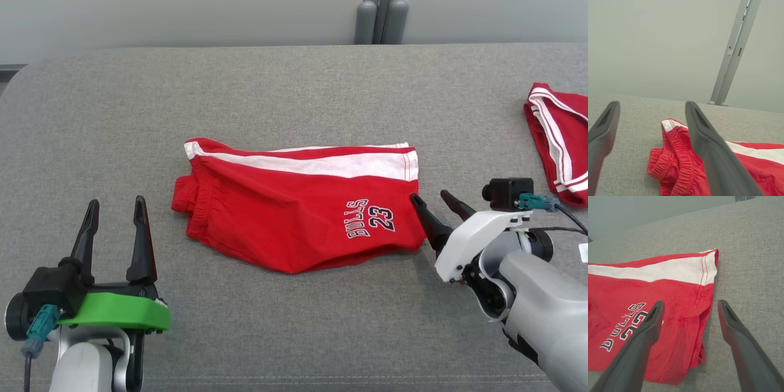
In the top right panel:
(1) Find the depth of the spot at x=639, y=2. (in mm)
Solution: I'd say 598 mm.
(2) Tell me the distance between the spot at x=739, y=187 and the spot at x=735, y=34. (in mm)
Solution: ~748 mm
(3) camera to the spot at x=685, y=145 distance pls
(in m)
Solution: Around 0.250 m.
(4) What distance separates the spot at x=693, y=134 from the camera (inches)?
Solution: 3.7 in, roughly.
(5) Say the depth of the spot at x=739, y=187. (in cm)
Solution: The spot at x=739, y=187 sits about 6.5 cm away.
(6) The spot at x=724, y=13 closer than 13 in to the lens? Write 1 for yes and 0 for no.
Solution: 0
